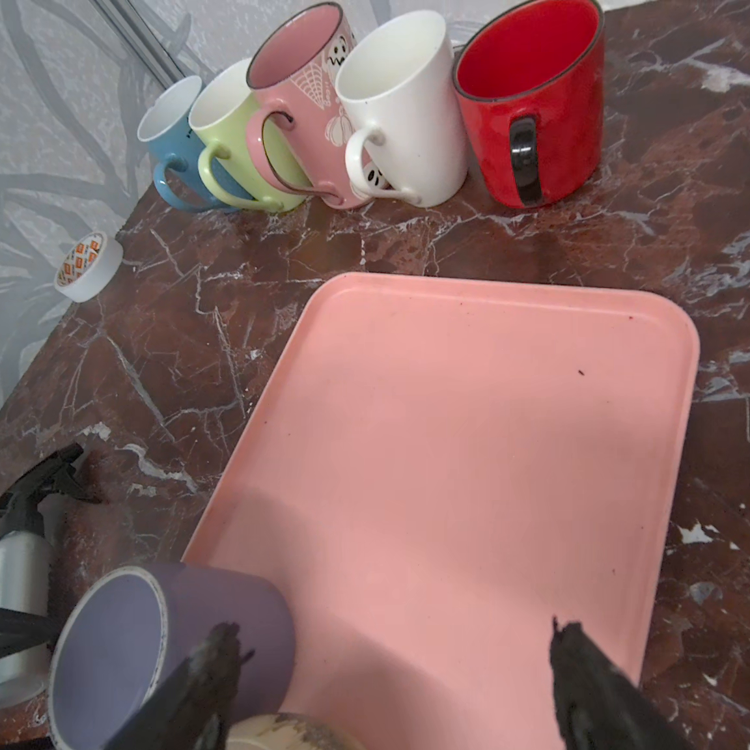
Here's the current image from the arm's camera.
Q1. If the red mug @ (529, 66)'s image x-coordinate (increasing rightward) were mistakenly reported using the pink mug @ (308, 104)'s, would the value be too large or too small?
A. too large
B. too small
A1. B.

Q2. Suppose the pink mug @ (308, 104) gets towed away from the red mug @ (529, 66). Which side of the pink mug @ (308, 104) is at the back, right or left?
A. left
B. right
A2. B.

